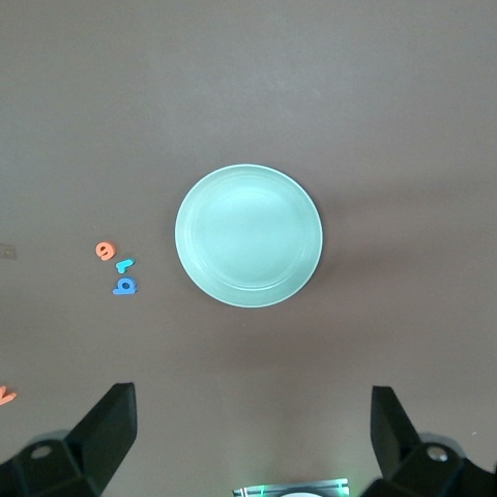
- How far is the green plate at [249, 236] in front of your fingers, counting only the gripper's forward direction?
- 40.2 cm
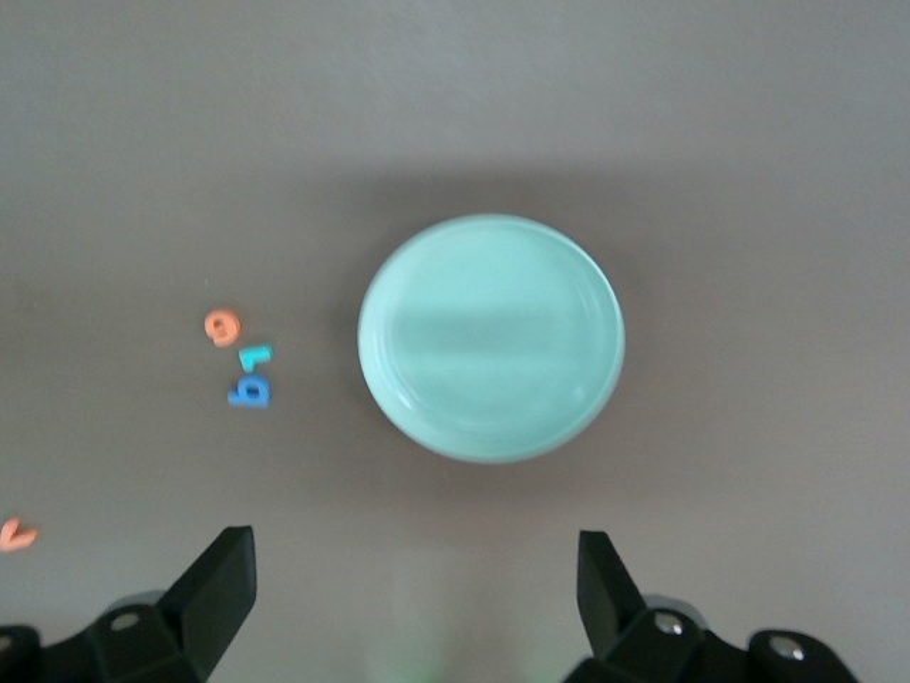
- How far is the green plate at [492, 336] in front of your fingers, counting only the gripper's forward direction?
- 27.6 cm
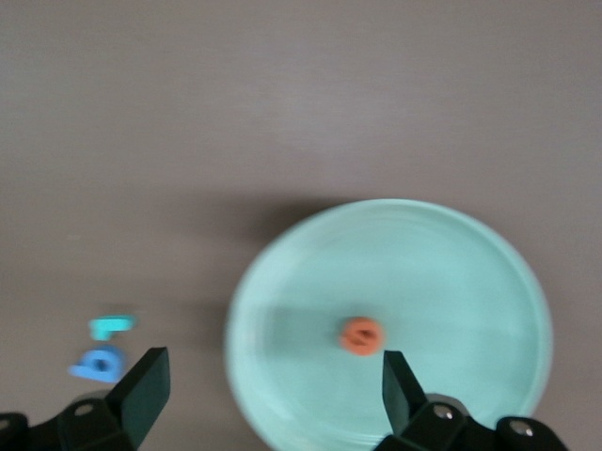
- How far is the plate at [451, 272] in front of your fingers, counting only the gripper's forward direction?
- 7.5 cm
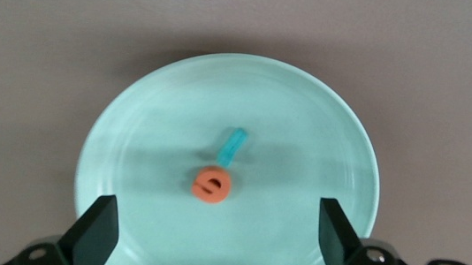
- How far is the green plate at [313, 124] in front of your fingers, counting only the gripper's forward direction?
- 7.4 cm
